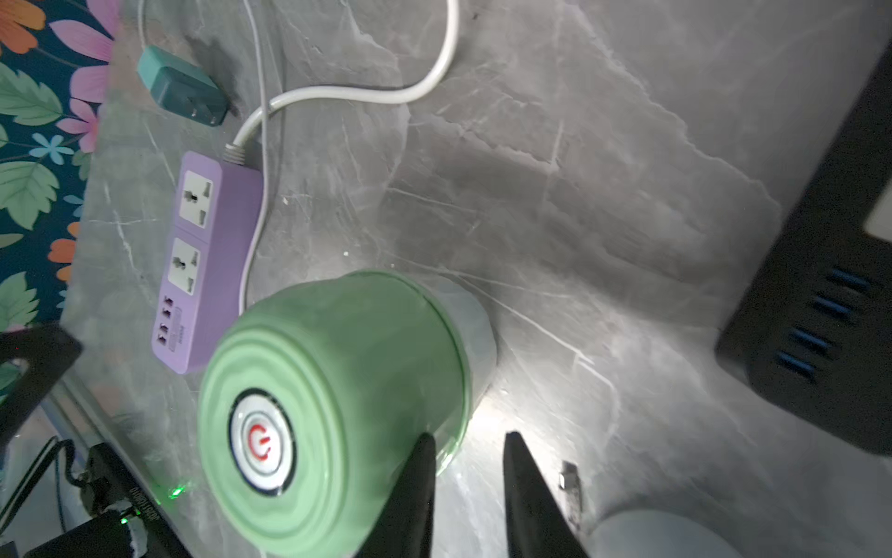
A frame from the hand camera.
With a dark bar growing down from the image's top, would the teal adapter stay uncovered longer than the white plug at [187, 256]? no
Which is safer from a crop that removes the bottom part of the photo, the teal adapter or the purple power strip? the teal adapter
